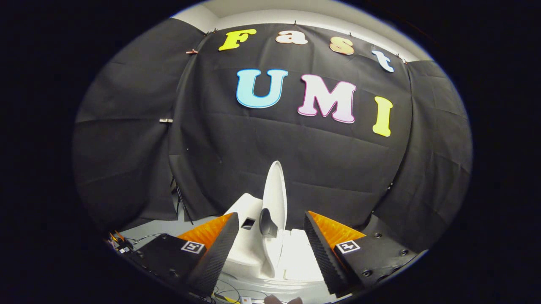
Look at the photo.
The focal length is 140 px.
**Question:** Estimate the camera's range to the point at column 169, row 129. (in millimeters)
**Answer:** 779

**Question:** Estimate the camera's range to the point at column 322, row 73. (in millimeters)
**Answer:** 686

**Question:** Estimate the camera's range to the point at column 313, row 140. (in millimeters)
**Answer:** 803

**Question:** Estimate the camera's range to the point at column 334, row 174. (in millimeters)
**Answer:** 841

**Question:** Estimate the camera's range to the point at column 245, row 179. (in millimeters)
**Answer:** 932

**Question:** Estimate the camera's range to the point at column 212, row 141. (in millimeters)
**Answer:** 886

**Question:** Where along the depth axis is the point at column 357, row 120, counting from the camera? (in millimeters)
**Answer:** 731

